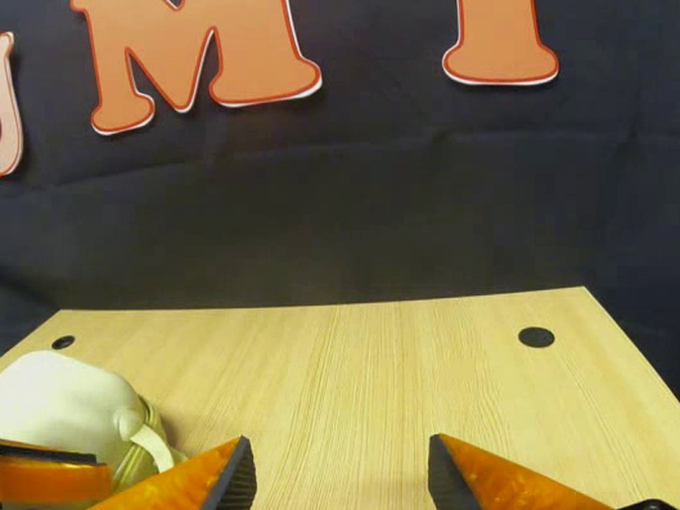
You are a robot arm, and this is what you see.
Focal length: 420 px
**Where along the depth axis is the spot at (563,267), counting from the camera (millimeters)? Tell me briefly.**
Maybe 595 mm.

**Checking: how far is the spot at (165,138) from my camera right now (millimeters)? Tell me briefly.**
Its depth is about 534 mm.

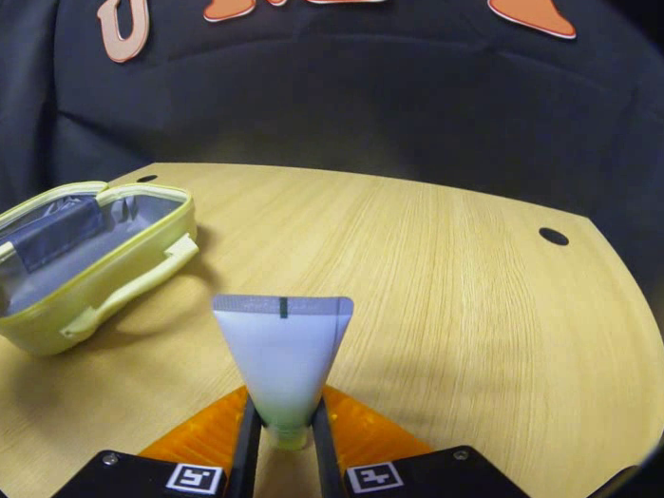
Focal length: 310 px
**Where along the depth axis is the spot at (313,397), counting from the camera (millimeters)? Tell me briefly.**
Maybe 104 mm.

**Checking: how far is the spot at (502,262) from my camera right now (millimeters)? Tell me briefly.**
Its depth is about 338 mm.

